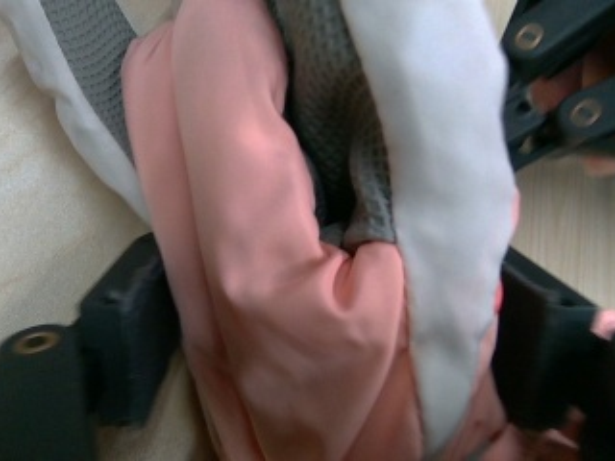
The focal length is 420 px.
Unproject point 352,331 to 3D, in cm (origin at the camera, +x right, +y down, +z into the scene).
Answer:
(0.6, 1.5, 6.1)

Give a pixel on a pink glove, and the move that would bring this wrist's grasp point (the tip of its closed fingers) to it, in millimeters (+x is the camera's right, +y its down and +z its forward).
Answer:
[283,317], offset (-5, 7, -50)

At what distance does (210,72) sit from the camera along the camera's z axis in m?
0.063

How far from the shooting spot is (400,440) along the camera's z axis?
0.212 ft

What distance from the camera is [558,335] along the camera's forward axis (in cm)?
6.9

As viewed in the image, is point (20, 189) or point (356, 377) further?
point (20, 189)

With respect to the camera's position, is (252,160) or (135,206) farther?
(135,206)

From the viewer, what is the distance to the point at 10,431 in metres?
0.045

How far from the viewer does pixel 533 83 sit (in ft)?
0.337

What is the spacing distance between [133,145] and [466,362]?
0.222ft

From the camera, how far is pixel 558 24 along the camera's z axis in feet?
0.313

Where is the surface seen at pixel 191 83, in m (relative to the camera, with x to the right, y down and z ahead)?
(-0.018, -0.023, 0.064)

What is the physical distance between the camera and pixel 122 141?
3.12 inches

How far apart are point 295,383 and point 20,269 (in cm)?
6.8

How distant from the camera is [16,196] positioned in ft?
0.302

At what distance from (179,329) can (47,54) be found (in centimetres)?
5.9

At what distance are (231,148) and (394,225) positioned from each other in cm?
2.7
